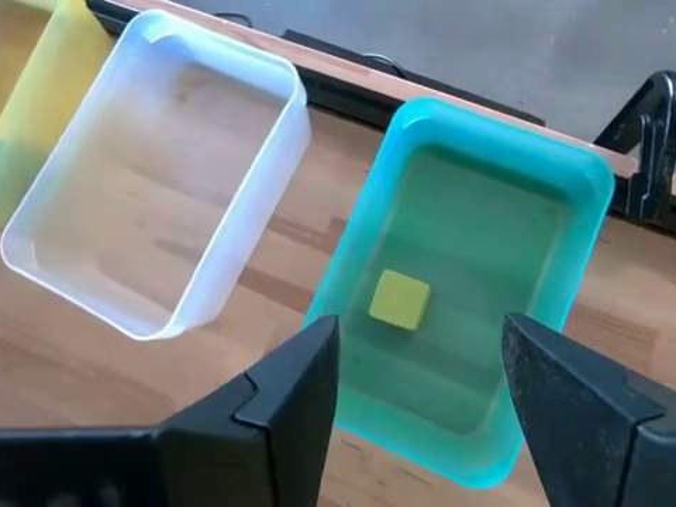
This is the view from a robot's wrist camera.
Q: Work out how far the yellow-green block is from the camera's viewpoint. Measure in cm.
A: 27.9 cm
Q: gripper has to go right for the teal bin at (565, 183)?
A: yes
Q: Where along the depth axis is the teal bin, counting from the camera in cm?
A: 28.9 cm
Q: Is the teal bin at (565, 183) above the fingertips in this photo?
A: yes
